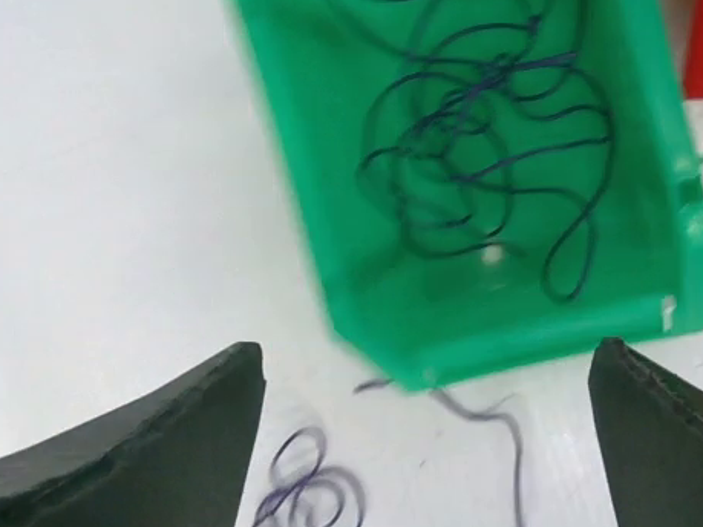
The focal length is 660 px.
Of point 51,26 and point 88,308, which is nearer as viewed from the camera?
point 51,26

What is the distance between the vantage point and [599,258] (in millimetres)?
259

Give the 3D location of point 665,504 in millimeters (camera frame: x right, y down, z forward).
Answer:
(49, 38, 98)

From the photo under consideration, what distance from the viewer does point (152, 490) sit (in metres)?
0.094

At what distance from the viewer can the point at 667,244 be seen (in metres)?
0.203

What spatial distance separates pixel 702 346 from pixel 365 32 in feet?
0.615

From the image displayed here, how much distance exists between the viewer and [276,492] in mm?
331

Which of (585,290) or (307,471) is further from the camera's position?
(307,471)

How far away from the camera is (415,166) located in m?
0.275

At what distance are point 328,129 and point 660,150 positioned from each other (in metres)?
0.108

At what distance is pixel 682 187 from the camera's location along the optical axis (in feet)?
0.576

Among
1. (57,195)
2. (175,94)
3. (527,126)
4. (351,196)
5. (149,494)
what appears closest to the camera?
(149,494)

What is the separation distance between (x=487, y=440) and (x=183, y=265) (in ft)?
0.537

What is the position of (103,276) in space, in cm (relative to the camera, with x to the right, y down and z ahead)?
(-11.9, 0.6, 33.9)

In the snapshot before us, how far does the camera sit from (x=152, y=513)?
0.094m

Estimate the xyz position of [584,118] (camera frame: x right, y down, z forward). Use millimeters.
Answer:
(92, -57, 252)

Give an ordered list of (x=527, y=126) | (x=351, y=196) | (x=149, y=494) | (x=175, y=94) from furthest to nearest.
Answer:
(x=175, y=94) > (x=527, y=126) > (x=351, y=196) > (x=149, y=494)

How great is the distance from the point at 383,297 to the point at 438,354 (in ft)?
0.100

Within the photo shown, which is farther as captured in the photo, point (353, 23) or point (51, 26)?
point (51, 26)

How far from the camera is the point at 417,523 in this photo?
0.311 meters

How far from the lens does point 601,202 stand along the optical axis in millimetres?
255

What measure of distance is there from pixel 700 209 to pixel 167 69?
23.3cm

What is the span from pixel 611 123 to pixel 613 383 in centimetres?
15.3
